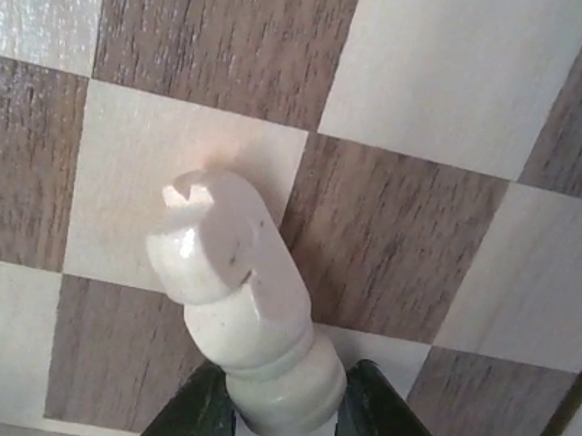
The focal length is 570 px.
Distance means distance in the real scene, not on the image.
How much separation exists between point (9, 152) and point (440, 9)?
2.33 inches

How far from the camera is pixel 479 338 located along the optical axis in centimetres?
9.4

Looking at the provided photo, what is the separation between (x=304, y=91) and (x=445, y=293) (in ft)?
0.129

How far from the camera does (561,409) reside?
0.103 m

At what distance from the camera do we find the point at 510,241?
0.086 m

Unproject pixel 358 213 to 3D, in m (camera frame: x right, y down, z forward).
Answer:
(0.010, -0.001, 0.082)

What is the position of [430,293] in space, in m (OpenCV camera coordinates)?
(0.022, 0.012, 0.089)

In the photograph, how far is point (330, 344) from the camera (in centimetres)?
8.7

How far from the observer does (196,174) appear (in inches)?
2.96

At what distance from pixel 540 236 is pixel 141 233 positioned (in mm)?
59

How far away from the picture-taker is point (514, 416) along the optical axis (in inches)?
4.06

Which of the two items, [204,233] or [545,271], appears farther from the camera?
[545,271]

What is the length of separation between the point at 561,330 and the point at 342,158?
4.8cm

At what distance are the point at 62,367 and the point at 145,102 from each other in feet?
0.156

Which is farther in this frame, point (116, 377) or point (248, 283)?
point (116, 377)

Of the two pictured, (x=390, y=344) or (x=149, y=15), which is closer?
(x=149, y=15)

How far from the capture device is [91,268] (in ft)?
0.275

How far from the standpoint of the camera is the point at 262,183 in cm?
7.9

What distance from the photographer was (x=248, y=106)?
0.074 metres

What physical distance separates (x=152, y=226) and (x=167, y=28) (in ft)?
0.092

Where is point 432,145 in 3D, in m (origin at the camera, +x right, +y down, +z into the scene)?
(0.019, -0.010, 0.078)
